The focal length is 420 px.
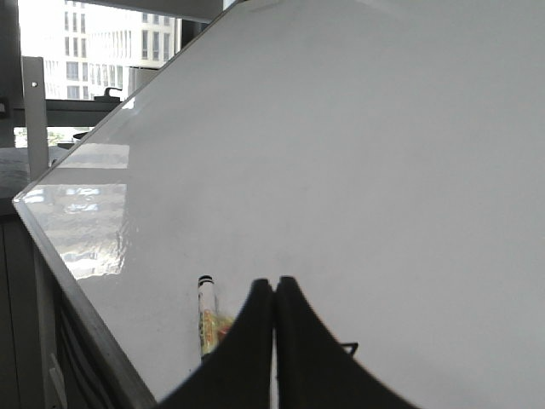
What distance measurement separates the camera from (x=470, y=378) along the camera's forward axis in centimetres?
26.0

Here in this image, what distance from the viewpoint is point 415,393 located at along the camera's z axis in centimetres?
27.0

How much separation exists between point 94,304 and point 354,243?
0.319m

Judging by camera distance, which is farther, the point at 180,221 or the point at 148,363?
the point at 180,221

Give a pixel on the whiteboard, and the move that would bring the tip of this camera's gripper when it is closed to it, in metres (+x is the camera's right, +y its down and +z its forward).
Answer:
[383,153], offset (0.106, -0.073, 0.297)

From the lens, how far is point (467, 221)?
32.6cm

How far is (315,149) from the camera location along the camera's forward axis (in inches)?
18.78

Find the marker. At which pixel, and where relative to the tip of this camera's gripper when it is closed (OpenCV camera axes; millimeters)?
(205,311), offset (-64, 73, 262)

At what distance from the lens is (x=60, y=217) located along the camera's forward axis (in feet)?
2.321

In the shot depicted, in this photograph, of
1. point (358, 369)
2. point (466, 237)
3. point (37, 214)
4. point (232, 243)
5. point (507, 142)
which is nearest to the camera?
point (358, 369)

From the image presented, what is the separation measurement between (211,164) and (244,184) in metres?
0.094

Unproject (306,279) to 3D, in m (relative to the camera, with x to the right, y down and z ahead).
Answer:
(0.026, 0.073, 0.366)

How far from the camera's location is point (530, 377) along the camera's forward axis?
24.5cm

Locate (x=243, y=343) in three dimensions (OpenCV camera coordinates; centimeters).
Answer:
(-0.6, 2.8, 7.9)

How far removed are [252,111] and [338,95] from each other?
146mm

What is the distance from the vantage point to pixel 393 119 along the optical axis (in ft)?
1.441

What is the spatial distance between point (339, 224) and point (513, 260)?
0.143 meters

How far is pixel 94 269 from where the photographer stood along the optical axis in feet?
1.788

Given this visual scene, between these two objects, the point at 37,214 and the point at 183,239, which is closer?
the point at 183,239
